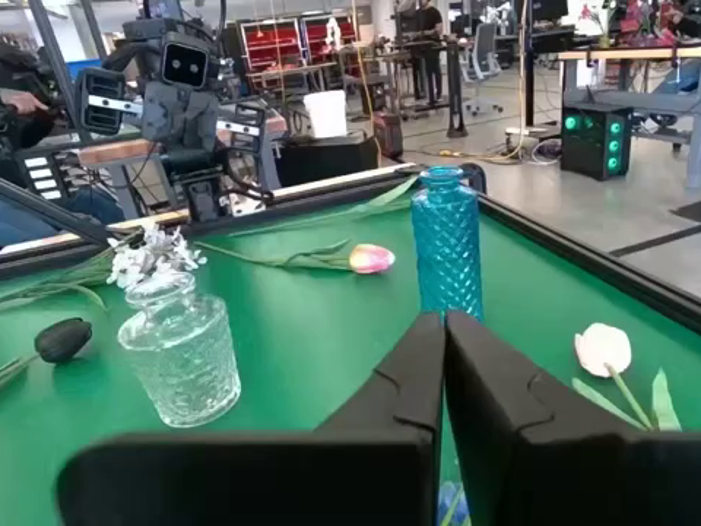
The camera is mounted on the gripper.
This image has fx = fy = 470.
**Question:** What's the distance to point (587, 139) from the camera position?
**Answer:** 3.18 m

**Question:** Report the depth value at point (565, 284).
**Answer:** 0.44 m

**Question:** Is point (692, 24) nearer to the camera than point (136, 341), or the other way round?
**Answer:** point (136, 341)

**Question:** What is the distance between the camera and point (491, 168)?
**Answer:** 3.74 m

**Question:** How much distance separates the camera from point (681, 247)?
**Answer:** 2.13 m

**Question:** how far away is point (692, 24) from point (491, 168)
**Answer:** 1.58 m

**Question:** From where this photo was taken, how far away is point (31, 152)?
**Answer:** 1.88 m

